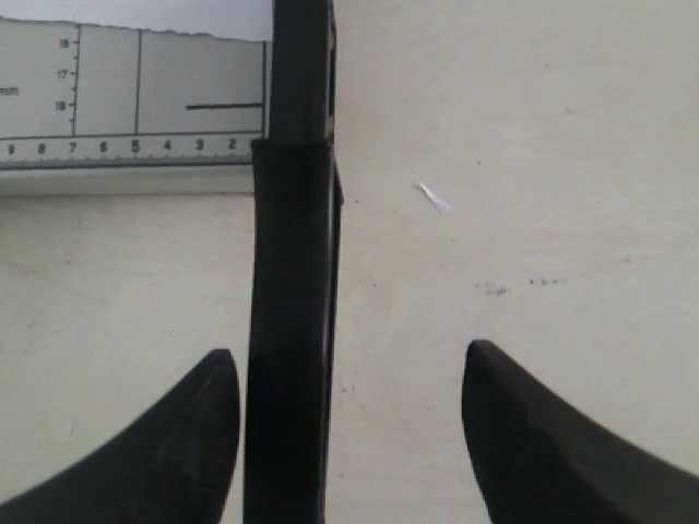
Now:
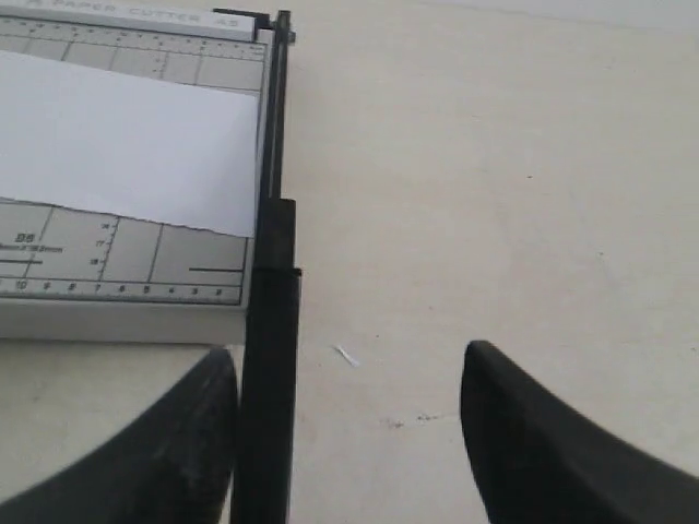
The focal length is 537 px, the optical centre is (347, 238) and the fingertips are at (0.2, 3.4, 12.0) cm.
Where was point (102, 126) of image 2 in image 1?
out of view
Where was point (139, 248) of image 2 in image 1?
[115, 77]
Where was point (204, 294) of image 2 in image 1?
[213, 148]
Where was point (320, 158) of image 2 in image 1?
out of view
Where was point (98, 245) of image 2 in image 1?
[61, 77]
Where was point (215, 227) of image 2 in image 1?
[215, 31]
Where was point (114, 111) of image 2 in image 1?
out of view
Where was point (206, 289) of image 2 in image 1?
[215, 140]
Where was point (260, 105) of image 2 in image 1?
out of view
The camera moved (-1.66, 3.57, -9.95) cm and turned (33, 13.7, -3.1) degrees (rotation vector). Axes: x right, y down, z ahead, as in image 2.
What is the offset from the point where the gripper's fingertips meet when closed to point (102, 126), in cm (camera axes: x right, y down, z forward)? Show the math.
Same point in image 1: out of view, so can't triangulate
Estimated depth: about 30.0 cm
Right of the camera = (x - centre x) * depth / focal length = (102 - 347) * 30.0 / 537 = -13.7 cm
Down from the camera = (y - centre y) * depth / focal length = (126 - 238) * 30.0 / 537 = -6.3 cm
Offset = (right, down, depth) - fingertips = (-13.7, -6.3, 30.0) - (0.2, 3.4, 12.0) = (-13.9, -9.7, 18.0) cm
Would closing now pinch that exact spot? no
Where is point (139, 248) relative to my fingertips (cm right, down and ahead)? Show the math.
Same point in image 1: (115, 77)
Lens distortion: small
Corrected for the turn = (115, 77) rotated by (-33, -13.7, 3.1) degrees = (-55, 378)
Shift in x = -55 - 139 = -194 px
Pixels from centre = -55 - 347 = -402 px
Depth = (focal length * move right - pixels from centre * move ahead) / shift = (537 * (-1.66) - (-402) * (-9.95)) / (-194) = (-891.42 - 3999.9) / (-194) = -4891.32 / (-194) = 25.2 cm
Right of the camera = (x - centre x) * depth / focal length = (139 - 347) * 25.2 / 537 = -9.8 cm
Down from the camera = (y - centre y) * depth / focal length = (248 - 238) * 25.2 / 537 = 0.5 cm
Offset = (right, down, depth) - fingertips = (-9.8, 0.5, 25.2) - (0.2, 3.4, 12.0) = (-10.0, -2.9, 13.2) cm
Would closing now pinch that exact spot? no
